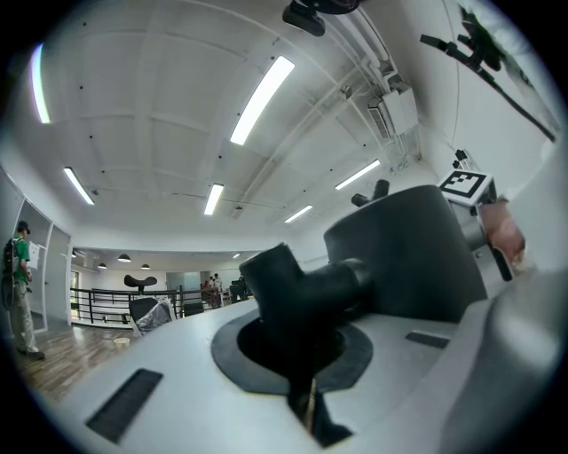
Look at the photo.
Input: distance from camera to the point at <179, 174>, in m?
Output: Somewhere near 2.851 m.
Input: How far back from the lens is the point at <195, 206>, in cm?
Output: It's 402.0 cm away.
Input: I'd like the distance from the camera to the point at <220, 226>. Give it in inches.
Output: Depth: 181.3 in.
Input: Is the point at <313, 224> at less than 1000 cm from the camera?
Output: Yes
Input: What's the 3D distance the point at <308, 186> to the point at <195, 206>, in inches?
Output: Roughly 151.1 in.
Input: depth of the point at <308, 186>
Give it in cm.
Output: About 418.1 cm from the camera.
